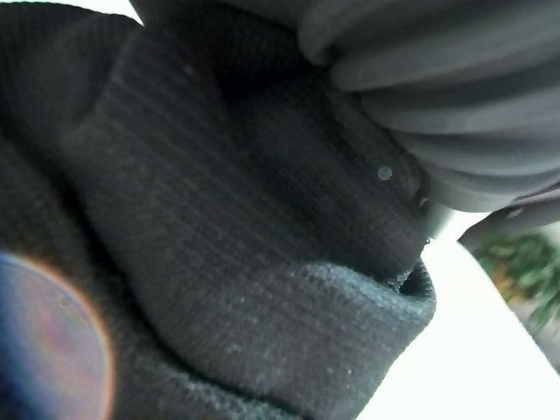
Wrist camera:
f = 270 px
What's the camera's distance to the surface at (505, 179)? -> I'd say 0.070 m.
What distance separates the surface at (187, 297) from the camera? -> It's roughly 0.061 m from the lens.
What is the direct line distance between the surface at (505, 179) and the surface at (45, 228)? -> It's about 0.113 m.
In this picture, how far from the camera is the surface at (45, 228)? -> 0.064 m from the camera.
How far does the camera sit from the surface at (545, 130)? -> Somewhere near 0.055 m.
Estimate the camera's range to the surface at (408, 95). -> The surface at (408, 95) sits about 0.061 m away.
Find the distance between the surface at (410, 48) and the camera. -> Estimated at 0.049 m.
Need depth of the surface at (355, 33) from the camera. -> The depth is 0.054 m.
